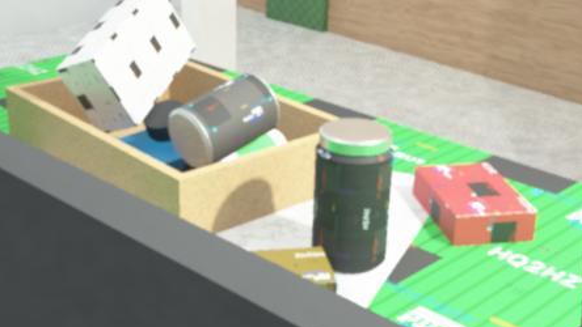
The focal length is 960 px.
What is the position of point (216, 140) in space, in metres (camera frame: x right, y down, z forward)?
(-0.080, -0.025, 1.036)

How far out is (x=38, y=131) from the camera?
117.7 centimetres

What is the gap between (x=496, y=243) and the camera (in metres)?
1.021

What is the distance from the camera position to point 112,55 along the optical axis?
112.2 cm

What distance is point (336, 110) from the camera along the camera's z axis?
1.405 m

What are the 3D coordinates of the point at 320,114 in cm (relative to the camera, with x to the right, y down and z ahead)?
(3.6, -6.0, 116.0)

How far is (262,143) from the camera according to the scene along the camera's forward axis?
1.136 meters

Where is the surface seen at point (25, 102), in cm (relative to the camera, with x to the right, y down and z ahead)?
(-33.1, -7.6, 118.6)

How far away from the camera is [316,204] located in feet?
3.078

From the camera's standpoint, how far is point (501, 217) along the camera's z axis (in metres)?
1.007

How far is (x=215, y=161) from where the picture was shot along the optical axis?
1.054 m

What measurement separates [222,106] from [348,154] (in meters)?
0.206

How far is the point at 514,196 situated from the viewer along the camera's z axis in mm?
1046

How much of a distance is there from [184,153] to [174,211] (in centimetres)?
10.9
